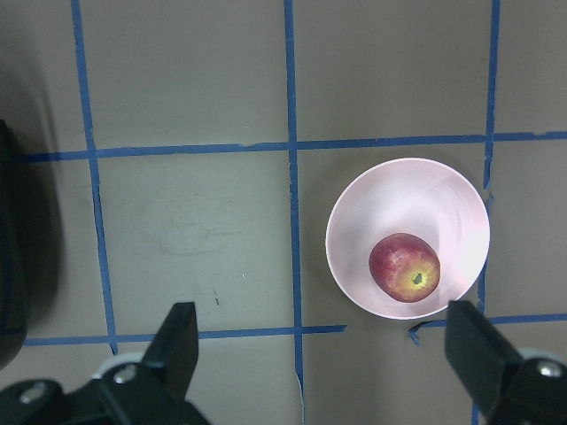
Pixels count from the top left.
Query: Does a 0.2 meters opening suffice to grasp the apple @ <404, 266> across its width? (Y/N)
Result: Y
